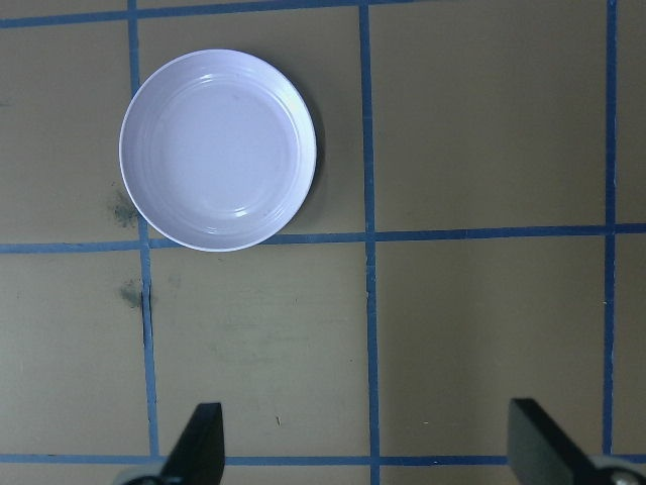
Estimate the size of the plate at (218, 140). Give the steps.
Actual span ≈ 19.8 cm
Edges: (217, 50), (217, 251)
Span in pixels = 251 − 50 = 201 px
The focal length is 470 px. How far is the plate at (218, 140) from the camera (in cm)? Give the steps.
Distance from the camera = focal length × actual span / span in pixels = 470 × 19.8 / 201 = 46.3 cm
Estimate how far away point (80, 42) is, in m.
0.49
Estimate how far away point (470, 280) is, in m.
0.48
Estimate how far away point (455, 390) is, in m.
0.49
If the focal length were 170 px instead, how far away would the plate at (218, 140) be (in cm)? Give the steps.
Distance from the camera = focal length × actual span / span in pixels = 170 × 19.8 / 201 = 16.7 cm
